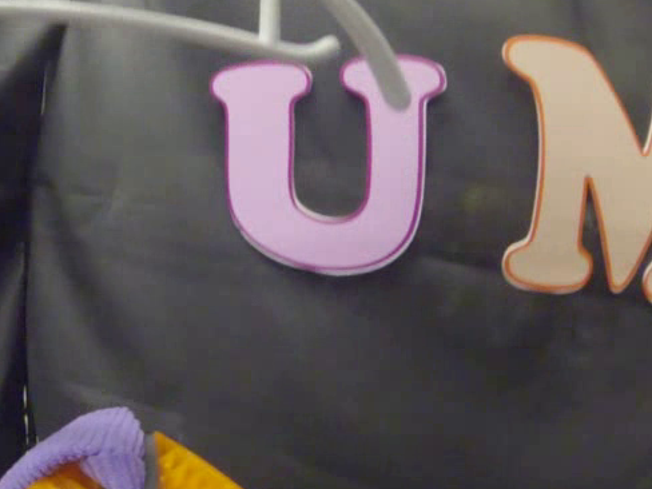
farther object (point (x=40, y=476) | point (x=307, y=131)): point (x=307, y=131)
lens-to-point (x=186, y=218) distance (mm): 557
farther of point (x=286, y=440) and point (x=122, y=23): point (x=286, y=440)
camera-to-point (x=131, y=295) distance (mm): 574
